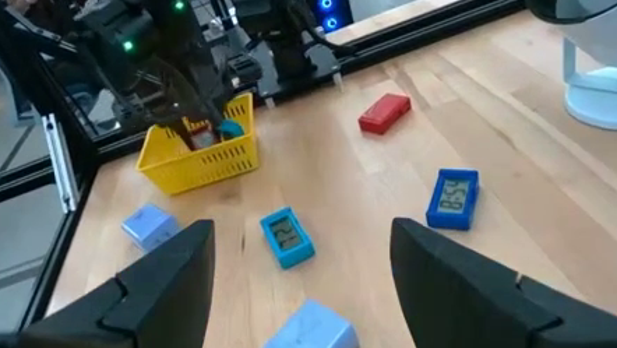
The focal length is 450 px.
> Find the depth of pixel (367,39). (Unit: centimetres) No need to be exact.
I'd say 73 cm.
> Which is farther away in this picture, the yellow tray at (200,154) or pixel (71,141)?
Pixel (71,141) is the farther one.
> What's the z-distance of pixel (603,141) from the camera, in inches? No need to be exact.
Roughly 17 in.
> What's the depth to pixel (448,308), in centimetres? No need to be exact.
8 cm, roughly.
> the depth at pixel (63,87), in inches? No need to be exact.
25 in.
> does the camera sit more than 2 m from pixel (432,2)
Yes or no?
No.
